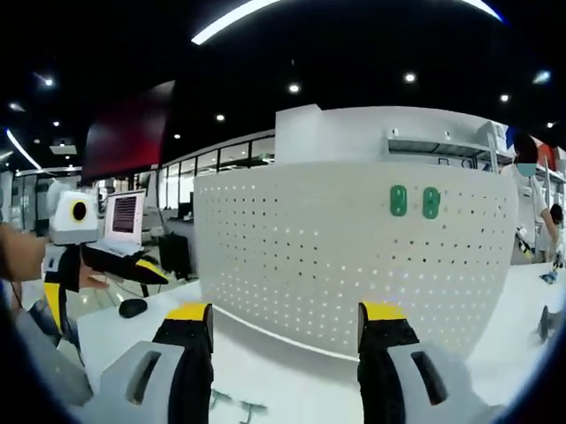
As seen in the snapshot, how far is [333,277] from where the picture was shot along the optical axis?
0.291m

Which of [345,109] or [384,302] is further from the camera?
[345,109]

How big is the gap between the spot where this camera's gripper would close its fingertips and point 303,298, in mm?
217

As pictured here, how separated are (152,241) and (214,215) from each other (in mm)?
4206

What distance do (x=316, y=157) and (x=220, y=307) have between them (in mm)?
2421

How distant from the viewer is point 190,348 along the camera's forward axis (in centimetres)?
5.5

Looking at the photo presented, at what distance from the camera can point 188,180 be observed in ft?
15.710

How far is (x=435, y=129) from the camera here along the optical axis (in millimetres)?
1779

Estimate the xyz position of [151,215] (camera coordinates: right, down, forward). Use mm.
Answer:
(-3467, -86, 3922)

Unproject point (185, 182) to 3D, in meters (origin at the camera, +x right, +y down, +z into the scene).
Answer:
(-2.953, -1.058, 4.846)

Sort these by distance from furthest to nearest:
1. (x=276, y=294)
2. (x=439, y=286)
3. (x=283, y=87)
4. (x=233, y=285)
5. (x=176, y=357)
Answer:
(x=283, y=87), (x=233, y=285), (x=276, y=294), (x=439, y=286), (x=176, y=357)

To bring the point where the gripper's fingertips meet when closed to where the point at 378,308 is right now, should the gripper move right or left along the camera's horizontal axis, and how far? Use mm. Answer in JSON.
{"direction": "right", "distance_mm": 42}

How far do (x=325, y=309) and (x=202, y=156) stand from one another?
5330 mm

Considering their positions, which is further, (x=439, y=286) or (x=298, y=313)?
(x=298, y=313)

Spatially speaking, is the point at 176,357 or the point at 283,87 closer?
the point at 176,357

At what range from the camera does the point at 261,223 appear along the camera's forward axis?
0.354 m

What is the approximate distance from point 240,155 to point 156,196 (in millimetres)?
3039

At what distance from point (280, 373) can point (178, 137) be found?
516.4cm

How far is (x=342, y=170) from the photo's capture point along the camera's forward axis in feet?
0.884

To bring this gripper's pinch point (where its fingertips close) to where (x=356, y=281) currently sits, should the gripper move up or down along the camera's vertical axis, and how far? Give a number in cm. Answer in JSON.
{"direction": "down", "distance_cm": 4.6}

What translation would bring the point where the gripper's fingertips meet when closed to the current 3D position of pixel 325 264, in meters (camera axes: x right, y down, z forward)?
(0.054, 0.021, 0.169)

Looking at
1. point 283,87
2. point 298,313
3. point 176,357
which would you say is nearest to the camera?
point 176,357

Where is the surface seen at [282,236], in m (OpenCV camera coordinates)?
(-0.006, 0.032, 0.333)

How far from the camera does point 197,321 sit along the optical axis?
3.04 inches

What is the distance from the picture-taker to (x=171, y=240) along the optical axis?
211.2 cm

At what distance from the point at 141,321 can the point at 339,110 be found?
3.088m

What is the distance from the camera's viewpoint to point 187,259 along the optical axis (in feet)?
7.305
